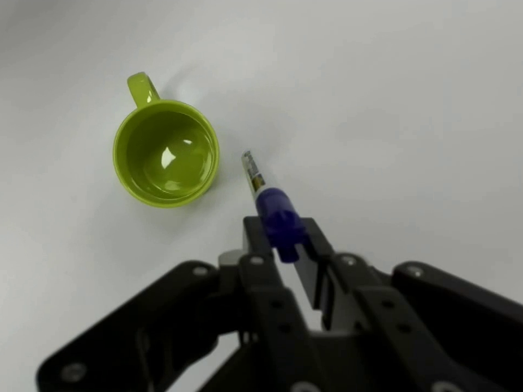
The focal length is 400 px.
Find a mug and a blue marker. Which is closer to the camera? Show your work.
Mug: at (165, 145), depth ≈ 39.7 cm
Blue marker: at (281, 221), depth ≈ 15.9 cm
Comparison: 15.9 < 39.7
Closer: blue marker
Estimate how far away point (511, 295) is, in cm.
40.3
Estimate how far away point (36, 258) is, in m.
0.425
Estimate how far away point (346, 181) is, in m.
0.407
